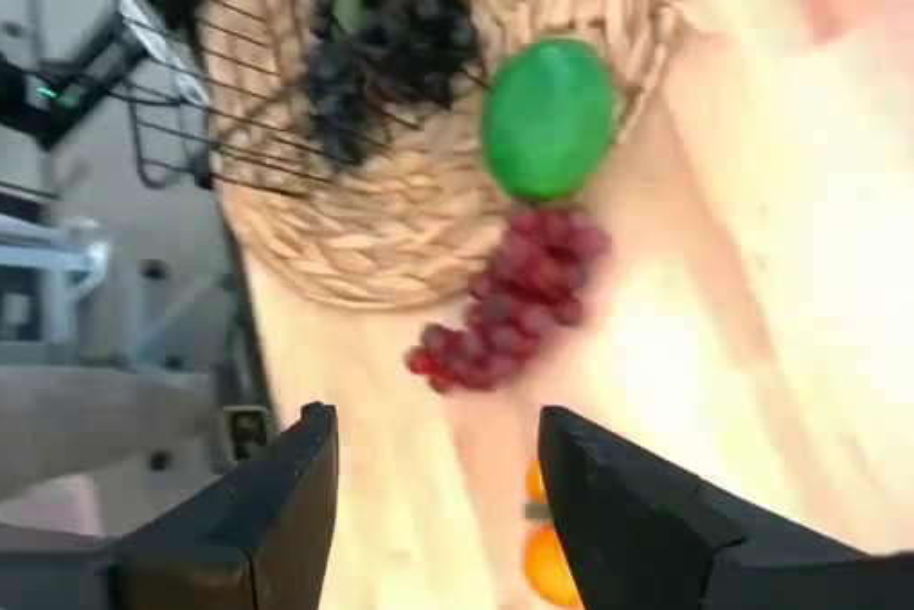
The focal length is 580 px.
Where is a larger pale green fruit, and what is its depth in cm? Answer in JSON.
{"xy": [546, 128], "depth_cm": 28.8}
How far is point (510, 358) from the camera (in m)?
0.325
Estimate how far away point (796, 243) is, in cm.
28.4
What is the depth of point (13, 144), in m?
2.687
